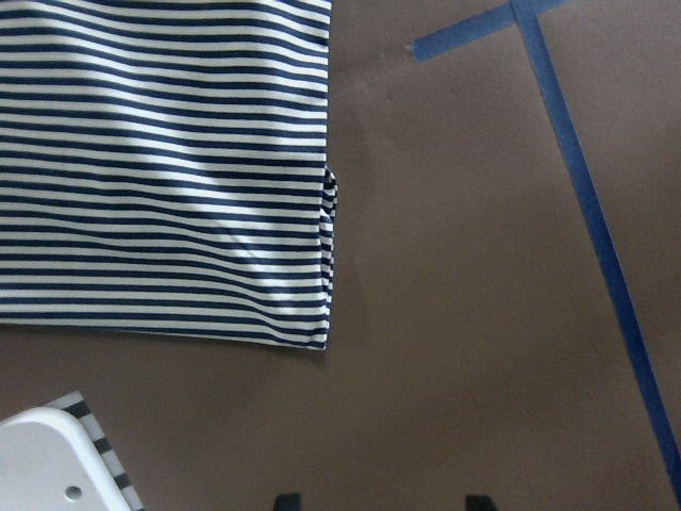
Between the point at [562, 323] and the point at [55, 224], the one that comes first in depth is the point at [55, 224].
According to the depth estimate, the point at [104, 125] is 210mm from the camera.
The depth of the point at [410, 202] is 241mm.
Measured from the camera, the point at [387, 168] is 238mm away.
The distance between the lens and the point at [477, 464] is 258mm.
